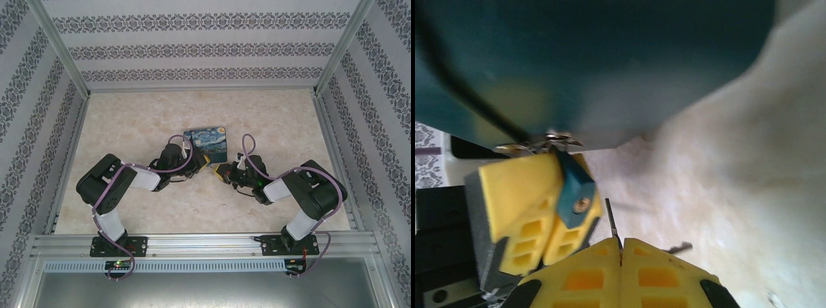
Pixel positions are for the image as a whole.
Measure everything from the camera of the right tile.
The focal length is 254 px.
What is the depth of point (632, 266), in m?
0.071
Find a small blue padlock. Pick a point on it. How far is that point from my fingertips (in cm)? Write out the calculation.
Where the fingertips would meet: pixel (622, 252), depth ≈ 9.3 cm
Small blue padlock: pixel (576, 188), depth ≈ 10.0 cm
Forward = object depth − fingertip depth = 10.0 − 9.3 = 0.7 cm
Right of the fingertips ≈ -1.8 cm
Down from the fingertips ≈ -2.3 cm
Total distance = √(forward² + right² + down²) = √(0.7² + (-1.8)² + (-2.3)²) = 3.0 cm
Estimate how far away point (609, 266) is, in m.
0.071
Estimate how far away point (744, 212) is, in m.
0.105
